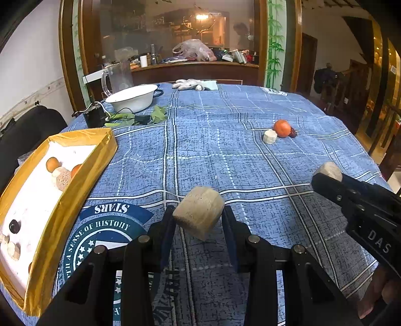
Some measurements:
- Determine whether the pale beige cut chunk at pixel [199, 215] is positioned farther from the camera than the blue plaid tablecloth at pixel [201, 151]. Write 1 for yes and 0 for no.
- 0
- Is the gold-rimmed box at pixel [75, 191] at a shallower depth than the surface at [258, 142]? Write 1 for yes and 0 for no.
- 1
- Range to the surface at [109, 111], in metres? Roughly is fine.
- Around 0.36 m
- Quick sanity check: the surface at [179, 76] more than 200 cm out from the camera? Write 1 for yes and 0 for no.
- 0
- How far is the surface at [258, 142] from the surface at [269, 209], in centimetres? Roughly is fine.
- Around 14 cm
